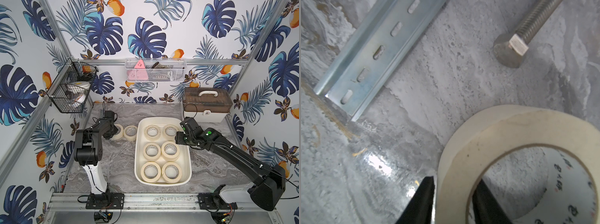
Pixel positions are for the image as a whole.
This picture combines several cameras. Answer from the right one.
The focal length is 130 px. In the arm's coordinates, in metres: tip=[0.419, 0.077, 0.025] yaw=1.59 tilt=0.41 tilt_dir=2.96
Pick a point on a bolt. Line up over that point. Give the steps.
Bolt: pixel (517, 40)
Going straight down, the gripper lands at: (452, 185)
Gap right in the image ≈ 0.041 m
Gap up in the image ≈ 0.092 m
Image right, in the arm's axes = (cos(yaw), sin(yaw)) = (cos(1.59), sin(1.59)) = (-0.019, 1.000)
Image up, in the arm's axes = (-sin(yaw), cos(yaw)) = (-1.000, -0.019)
Move = gap right × image right + gap up × image up = 0.041 × (-0.019, 1.000) + 0.092 × (-1.000, -0.019) = (-0.093, 0.039) m
Goal = tip + move = (0.419, 0.077) + (-0.093, 0.039) = (0.326, 0.116) m
Distance to move = √((-0.093)² + 0.039²) = 0.101 m
Already lined up (within 0.02 m)? 0.101 ≥ 0.02, so no
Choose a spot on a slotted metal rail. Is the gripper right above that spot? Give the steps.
Slotted metal rail: pixel (373, 54)
Going straight down, the gripper lands at: (452, 185)
Gap right in the image ≈ -0.057 m
Gap up in the image ≈ 0.089 m
Image right, in the arm's axes = (cos(yaw), sin(yaw)) = (cos(1.59), sin(1.59)) = (-0.019, 1.000)
Image up, in the arm's axes = (-sin(yaw), cos(yaw)) = (-1.000, -0.019)
Move = gap right × image right + gap up × image up = -0.057 × (-0.019, 1.000) + 0.089 × (-1.000, -0.019) = (-0.088, -0.059) m
Goal = tip + move = (0.419, 0.077) + (-0.088, -0.059) = (0.331, 0.018) m
Distance to move = √((-0.088)² + (-0.059)²) = 0.106 m
Lined up (within 0.02 m)? 0.106 ≥ 0.02, so no
